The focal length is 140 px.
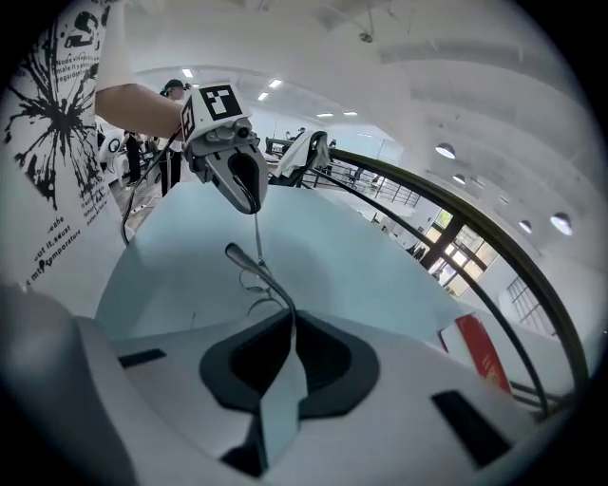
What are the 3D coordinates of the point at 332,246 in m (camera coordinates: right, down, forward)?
(0.096, 0.011, 0.379)

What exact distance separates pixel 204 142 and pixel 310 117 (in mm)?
6606

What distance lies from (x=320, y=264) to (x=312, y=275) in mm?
43

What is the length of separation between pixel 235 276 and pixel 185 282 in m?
0.08

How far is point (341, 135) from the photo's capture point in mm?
4795

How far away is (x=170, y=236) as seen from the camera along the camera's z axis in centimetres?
25.9

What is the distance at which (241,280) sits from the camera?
0.760ft

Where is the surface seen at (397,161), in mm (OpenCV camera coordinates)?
(3530, -2839, 4060)

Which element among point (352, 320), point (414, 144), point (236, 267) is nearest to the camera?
point (352, 320)

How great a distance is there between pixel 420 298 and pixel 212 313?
450mm

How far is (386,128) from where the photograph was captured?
3.44 metres

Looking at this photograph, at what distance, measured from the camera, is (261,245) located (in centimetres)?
31.6

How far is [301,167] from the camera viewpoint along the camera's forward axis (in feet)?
2.89

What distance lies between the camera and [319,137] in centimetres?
85.6

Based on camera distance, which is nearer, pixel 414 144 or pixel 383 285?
pixel 383 285

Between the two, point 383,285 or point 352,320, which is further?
point 383,285

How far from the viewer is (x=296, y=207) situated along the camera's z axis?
0.54m

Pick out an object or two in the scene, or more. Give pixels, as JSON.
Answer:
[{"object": "wire", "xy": [279, 293]}]
